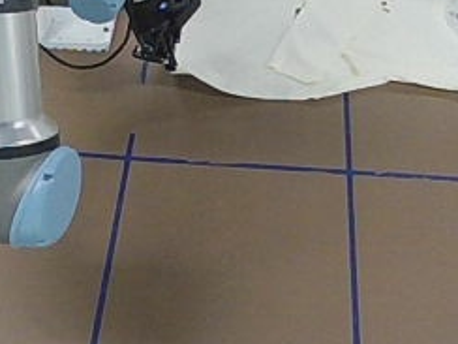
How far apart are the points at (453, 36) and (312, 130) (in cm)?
39.2
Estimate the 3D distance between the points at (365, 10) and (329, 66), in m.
0.18
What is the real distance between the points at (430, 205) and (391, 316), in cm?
22.8
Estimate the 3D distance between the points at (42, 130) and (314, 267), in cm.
54.8
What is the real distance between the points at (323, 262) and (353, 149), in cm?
24.6
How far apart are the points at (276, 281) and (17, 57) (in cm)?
57.5
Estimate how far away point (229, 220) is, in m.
1.18
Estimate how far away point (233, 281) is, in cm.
111.4
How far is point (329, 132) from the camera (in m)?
1.29
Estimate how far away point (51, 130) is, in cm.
76.3
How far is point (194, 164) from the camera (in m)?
1.25
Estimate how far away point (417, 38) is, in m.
1.44
